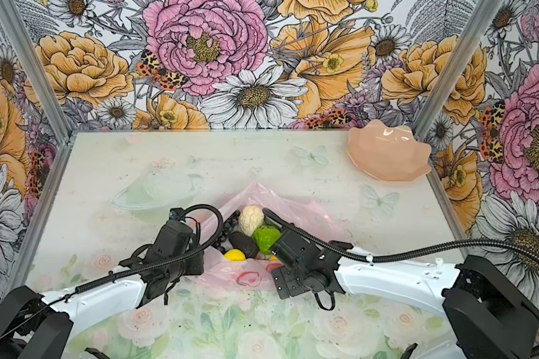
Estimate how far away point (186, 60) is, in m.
1.07
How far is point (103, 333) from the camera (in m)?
0.84
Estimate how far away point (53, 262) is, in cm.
94.4
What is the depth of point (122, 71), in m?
1.10
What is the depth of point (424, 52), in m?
1.06
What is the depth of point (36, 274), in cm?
92.9
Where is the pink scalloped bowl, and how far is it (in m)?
(388, 154), 1.138 m
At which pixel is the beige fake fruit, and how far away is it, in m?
(248, 219), 0.959 m
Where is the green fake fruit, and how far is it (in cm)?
(264, 235), 91.6 cm
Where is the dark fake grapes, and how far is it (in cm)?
(224, 231), 95.7 cm
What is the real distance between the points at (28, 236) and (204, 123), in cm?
62.6
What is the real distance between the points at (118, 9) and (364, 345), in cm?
99.8
